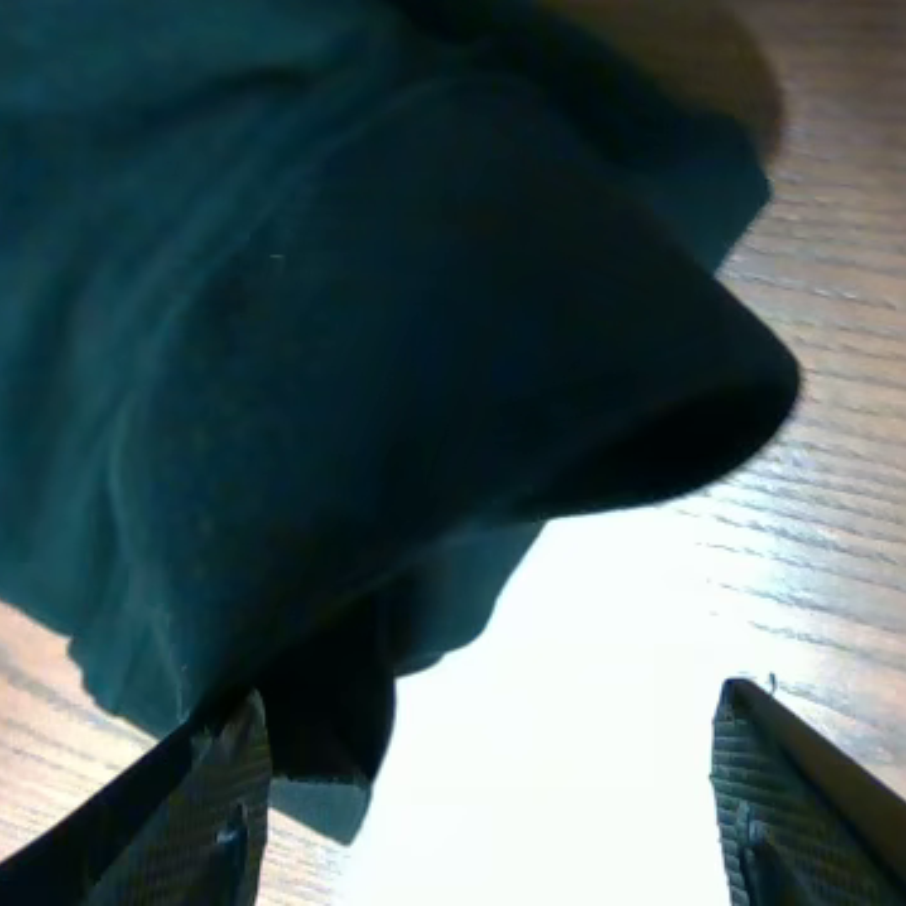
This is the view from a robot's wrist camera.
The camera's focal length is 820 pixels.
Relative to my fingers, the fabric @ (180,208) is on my left.
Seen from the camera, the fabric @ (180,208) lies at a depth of 13.3cm.
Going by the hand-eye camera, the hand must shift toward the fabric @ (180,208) up.
